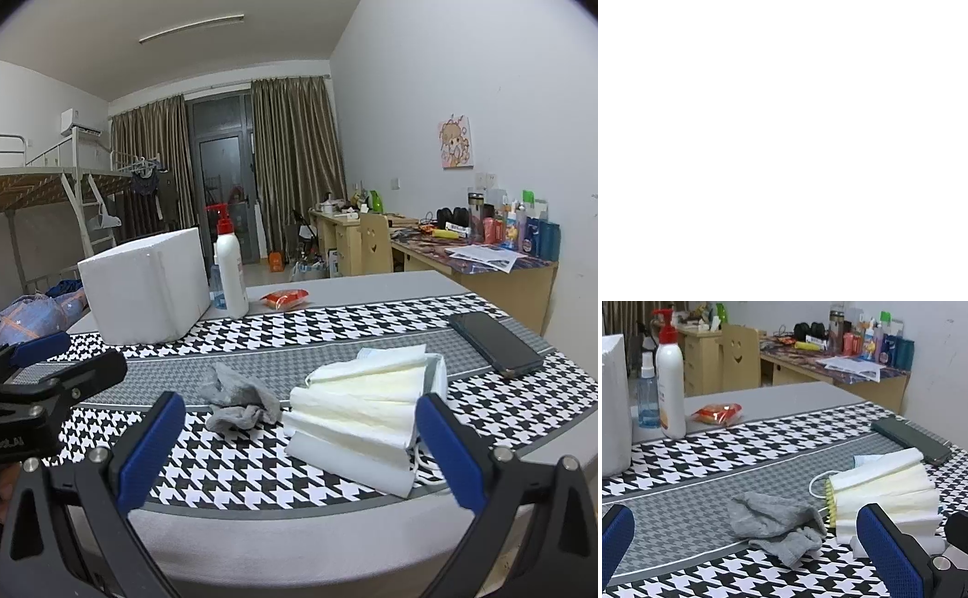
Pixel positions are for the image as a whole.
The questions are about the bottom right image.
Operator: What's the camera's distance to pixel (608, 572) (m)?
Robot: 0.074
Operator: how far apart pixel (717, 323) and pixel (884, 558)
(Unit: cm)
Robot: 201.0
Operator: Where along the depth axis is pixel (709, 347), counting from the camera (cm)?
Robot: 172.5
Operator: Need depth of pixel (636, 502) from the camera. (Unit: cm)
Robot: 26.4
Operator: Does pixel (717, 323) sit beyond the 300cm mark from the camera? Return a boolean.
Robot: false
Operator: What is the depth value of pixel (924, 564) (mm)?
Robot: 73
